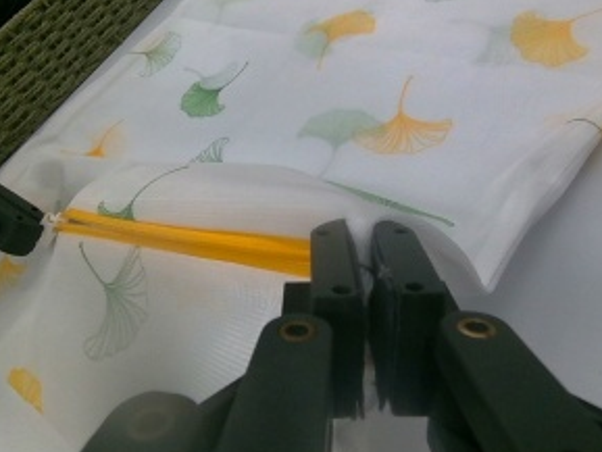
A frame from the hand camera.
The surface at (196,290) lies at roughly 16 cm from the camera.
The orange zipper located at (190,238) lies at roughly 17 cm from the camera.
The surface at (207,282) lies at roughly 16 cm from the camera.
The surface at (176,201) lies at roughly 18 cm from the camera.
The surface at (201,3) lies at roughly 44 cm from the camera.
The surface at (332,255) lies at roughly 9 cm from the camera.
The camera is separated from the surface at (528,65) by 24 cm.
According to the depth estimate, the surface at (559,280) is 17 cm from the camera.
